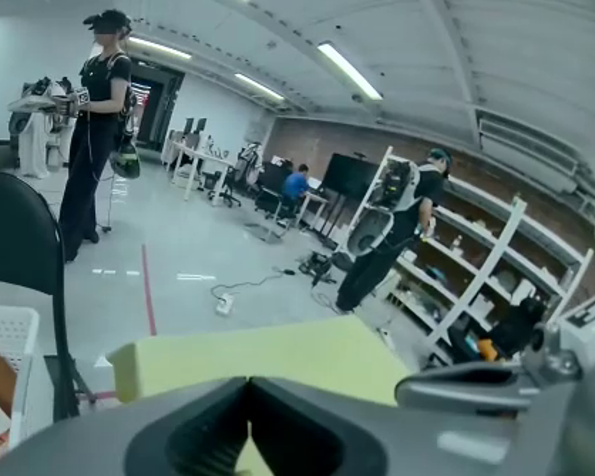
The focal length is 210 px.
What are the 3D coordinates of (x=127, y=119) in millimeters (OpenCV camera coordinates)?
(-1033, -826, 1040)

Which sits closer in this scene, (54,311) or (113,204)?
(54,311)

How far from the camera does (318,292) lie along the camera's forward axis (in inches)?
84.01

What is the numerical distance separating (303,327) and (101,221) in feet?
6.385

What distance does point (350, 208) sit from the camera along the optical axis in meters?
4.258

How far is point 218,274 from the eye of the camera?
158.7cm

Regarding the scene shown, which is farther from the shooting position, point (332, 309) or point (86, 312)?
point (332, 309)

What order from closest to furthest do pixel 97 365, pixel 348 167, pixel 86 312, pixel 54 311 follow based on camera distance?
pixel 54 311, pixel 97 365, pixel 86 312, pixel 348 167

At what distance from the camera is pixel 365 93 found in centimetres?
332.3

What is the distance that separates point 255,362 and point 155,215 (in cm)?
217.1

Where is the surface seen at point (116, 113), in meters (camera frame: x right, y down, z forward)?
(-1.009, -0.799, 0.913)

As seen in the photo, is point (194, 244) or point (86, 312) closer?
point (86, 312)

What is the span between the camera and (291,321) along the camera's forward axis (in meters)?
1.484

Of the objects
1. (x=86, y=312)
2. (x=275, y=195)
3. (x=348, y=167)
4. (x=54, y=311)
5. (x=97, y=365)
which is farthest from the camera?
(x=348, y=167)

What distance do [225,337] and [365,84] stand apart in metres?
3.354

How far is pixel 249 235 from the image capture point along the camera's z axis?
2.741 metres

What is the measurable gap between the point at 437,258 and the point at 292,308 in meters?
2.506

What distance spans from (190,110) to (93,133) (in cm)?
481.1

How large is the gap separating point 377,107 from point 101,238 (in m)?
4.814

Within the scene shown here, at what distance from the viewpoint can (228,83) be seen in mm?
4714

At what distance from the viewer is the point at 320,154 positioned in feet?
16.626

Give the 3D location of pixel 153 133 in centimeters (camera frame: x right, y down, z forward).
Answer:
(-352.9, -286.5, 452.6)

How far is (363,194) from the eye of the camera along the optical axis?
3819 mm
